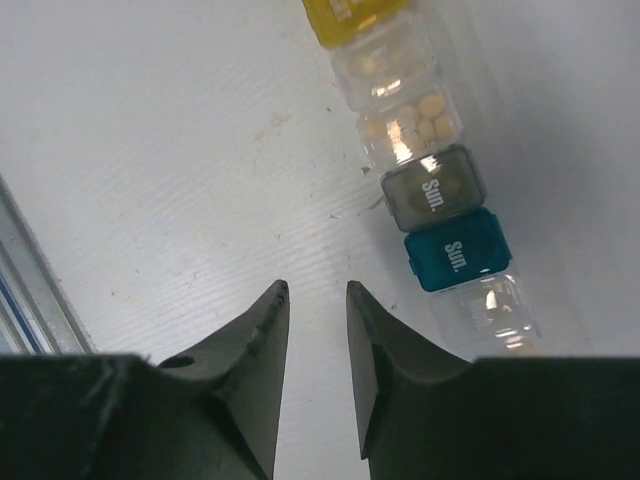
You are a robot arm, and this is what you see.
the surface at (202, 371) depth (from camera)	2.6 inches
deeper of the surface at (60, 155) and the surface at (522, 53)	The surface at (60, 155)
depth of the surface at (584, 61)	6.2 inches
depth to the surface at (8, 206)	11.1 inches
